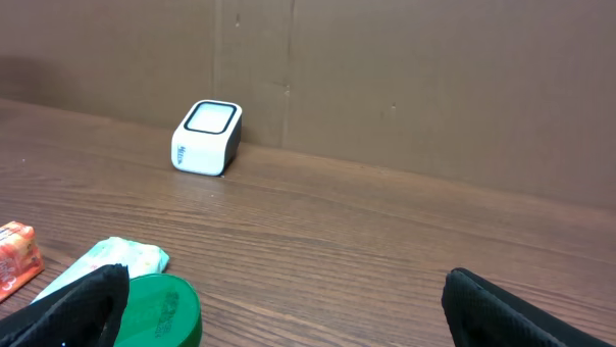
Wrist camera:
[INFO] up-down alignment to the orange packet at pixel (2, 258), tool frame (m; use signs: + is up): -0.123
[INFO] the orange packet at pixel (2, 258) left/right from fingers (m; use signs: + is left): 0.247
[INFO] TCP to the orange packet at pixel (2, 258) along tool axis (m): 0.150
